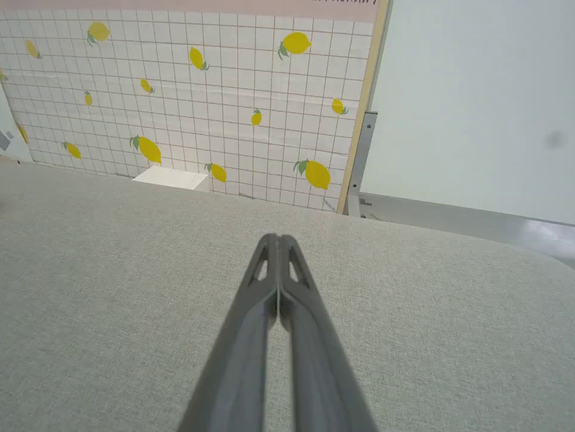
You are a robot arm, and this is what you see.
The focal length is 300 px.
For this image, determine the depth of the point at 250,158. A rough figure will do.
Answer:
0.95 m
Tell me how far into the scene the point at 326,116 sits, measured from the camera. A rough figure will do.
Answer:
0.84 m
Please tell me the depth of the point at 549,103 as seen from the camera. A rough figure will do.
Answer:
0.89 m
